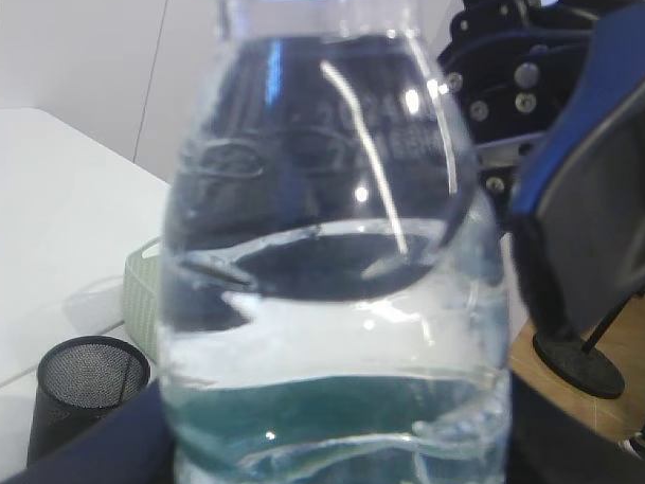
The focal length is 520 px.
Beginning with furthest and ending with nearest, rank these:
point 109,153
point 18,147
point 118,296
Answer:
1. point 109,153
2. point 18,147
3. point 118,296

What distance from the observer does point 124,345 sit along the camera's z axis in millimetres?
463

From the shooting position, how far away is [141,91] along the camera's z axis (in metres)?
1.29

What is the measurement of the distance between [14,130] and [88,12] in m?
0.29

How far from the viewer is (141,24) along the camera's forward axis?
46.45 inches

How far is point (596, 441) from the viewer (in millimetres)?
74

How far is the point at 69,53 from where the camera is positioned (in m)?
1.07

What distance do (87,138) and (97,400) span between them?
72.4cm

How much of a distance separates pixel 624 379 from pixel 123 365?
2.59 meters

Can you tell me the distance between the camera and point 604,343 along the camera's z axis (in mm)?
2705

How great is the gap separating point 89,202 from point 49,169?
4.44 inches

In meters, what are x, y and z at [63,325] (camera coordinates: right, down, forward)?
(-0.290, 0.093, 0.595)

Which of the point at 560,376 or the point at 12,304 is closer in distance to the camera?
the point at 12,304

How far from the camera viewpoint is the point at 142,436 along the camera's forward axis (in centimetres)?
7.6

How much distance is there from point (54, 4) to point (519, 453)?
1.16 m

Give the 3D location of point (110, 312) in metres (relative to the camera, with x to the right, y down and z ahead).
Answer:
(-0.255, 0.085, 0.639)

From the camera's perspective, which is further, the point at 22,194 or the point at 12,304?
the point at 22,194

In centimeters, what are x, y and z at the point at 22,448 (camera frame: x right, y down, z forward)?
(-25.7, 17.7, 46.0)

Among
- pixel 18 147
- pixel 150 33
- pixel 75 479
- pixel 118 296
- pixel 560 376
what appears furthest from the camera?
pixel 560 376

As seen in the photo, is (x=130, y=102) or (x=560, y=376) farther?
(x=560, y=376)

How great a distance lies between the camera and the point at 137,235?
79.7 cm

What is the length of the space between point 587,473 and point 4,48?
114.4 cm

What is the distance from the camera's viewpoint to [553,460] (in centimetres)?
6.9
